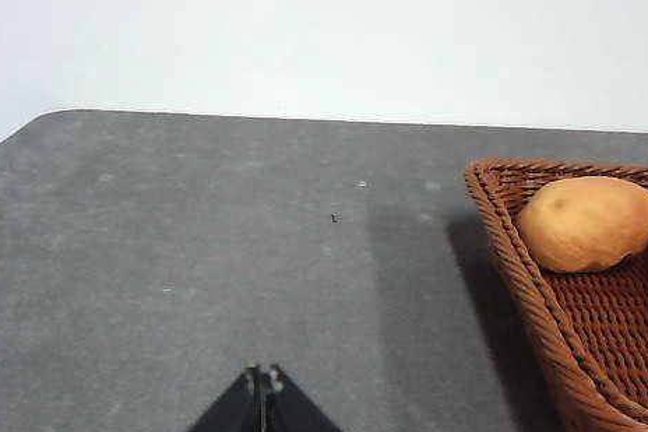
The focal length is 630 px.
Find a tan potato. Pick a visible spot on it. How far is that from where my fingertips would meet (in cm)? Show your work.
Where the fingertips would meet: at (262, 386), depth ≈ 13.3 cm
Tan potato: at (585, 222), depth ≈ 38.6 cm
Ahead = object depth − fingertip depth = 38.6 − 13.3 = 25.3 cm
Right of the fingertips ≈ 19.5 cm
Down from the fingertips ≈ -4.8 cm
Straight-line distance = √(ahead² + right² + down²) = √(25.3² + 19.5² + (-4.8)²) = 32.3 cm
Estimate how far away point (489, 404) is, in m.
0.323
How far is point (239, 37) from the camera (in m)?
0.701
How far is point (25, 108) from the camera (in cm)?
75.2
